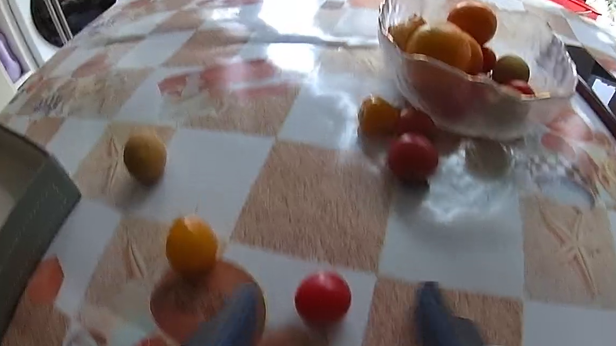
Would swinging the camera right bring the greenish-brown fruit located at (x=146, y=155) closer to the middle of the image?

no

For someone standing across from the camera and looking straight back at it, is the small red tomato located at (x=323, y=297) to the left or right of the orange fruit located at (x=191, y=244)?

left

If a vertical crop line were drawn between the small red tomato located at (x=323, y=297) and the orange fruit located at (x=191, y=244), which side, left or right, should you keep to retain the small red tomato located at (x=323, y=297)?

right

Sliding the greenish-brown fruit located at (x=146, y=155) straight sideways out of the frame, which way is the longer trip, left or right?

right

